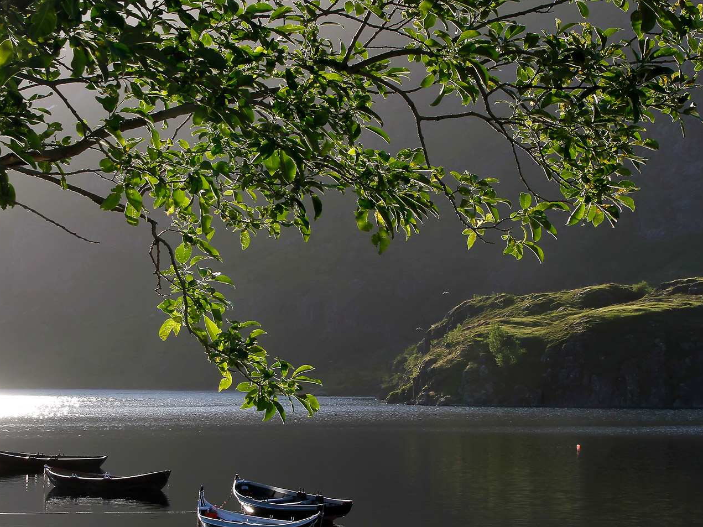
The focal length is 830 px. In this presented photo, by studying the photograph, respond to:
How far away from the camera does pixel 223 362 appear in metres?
10.6

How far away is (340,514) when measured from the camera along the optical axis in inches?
2500

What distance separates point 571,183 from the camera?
10.5 m

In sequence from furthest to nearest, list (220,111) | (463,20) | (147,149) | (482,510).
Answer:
(482,510) → (147,149) → (463,20) → (220,111)

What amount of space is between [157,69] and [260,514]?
206ft

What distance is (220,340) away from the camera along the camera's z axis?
1046 centimetres

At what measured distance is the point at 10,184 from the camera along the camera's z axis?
8.32m

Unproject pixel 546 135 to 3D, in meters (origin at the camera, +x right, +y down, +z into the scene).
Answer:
(2.48, -1.62, 10.55)

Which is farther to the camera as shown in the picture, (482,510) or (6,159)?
(482,510)

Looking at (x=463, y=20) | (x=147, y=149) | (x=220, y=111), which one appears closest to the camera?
(x=220, y=111)

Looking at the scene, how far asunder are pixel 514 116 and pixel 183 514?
65.8m

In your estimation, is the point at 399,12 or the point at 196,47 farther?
the point at 399,12

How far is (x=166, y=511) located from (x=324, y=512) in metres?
16.2

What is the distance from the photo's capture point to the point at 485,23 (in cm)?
932

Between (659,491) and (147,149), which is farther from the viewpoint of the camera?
(659,491)

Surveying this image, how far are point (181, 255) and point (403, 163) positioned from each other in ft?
9.50

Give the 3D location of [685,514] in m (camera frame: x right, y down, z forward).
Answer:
(26.64, 19.98, 64.94)

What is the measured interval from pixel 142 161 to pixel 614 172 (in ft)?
19.1

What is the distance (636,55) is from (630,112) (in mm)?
685

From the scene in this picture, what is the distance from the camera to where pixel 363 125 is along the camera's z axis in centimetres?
956

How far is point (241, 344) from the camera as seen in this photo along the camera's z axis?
419 inches

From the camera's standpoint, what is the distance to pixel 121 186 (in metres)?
8.75

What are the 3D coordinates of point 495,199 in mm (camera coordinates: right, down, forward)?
(1754, -776, 10058)
